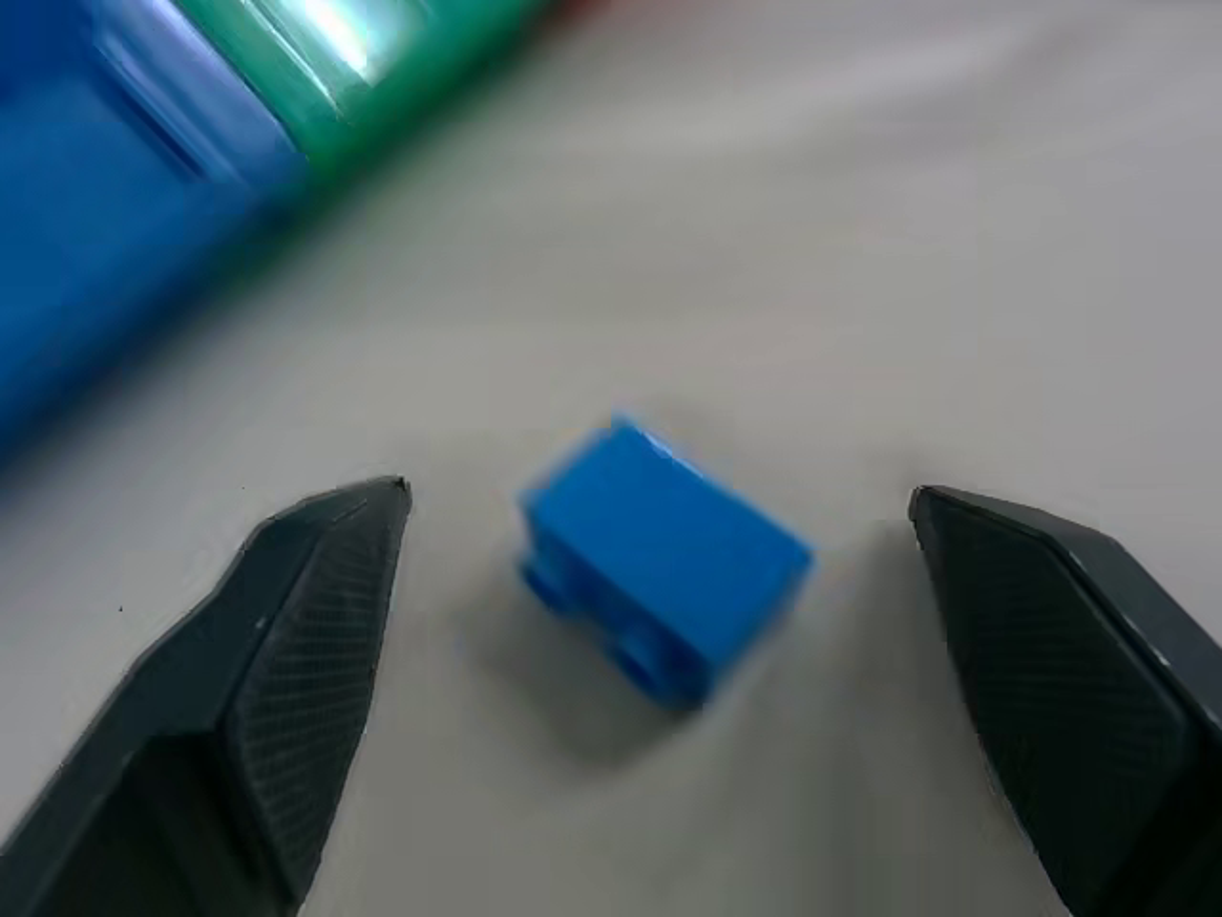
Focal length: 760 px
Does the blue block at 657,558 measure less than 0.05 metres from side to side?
Yes.

